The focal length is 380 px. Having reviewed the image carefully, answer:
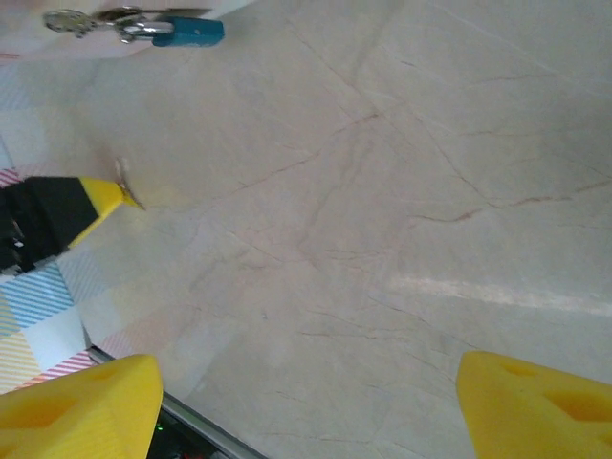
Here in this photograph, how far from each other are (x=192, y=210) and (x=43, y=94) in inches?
9.94

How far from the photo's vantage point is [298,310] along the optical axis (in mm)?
234

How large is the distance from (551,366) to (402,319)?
0.204 ft

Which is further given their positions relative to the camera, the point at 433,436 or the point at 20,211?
the point at 20,211

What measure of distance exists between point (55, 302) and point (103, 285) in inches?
10.67

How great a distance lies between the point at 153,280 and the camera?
1.212 feet

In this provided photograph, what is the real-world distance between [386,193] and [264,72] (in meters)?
0.085

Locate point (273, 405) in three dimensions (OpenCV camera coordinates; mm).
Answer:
(-23, 141, 302)

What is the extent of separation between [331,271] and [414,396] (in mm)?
79

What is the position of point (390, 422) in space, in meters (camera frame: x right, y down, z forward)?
(0.051, 0.111, 0.216)

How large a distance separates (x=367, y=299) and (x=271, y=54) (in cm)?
12.9

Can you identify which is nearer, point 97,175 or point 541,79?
point 541,79

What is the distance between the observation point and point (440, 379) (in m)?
0.181

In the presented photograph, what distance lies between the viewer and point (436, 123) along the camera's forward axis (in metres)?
0.139

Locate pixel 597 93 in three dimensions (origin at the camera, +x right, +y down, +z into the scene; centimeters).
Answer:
(8.5, -4.0, 10.7)

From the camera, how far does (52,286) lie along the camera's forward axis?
66.6 cm

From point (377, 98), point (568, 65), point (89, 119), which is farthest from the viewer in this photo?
point (89, 119)

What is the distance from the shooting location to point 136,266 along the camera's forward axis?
0.386m

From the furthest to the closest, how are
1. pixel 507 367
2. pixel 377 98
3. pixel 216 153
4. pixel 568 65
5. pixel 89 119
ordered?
pixel 89 119 > pixel 216 153 > pixel 377 98 > pixel 568 65 > pixel 507 367

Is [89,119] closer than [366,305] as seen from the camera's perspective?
No

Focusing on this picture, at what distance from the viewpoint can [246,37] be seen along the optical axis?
0.602 feet

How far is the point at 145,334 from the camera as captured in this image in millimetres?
443

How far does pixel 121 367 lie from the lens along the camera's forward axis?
0.274 ft
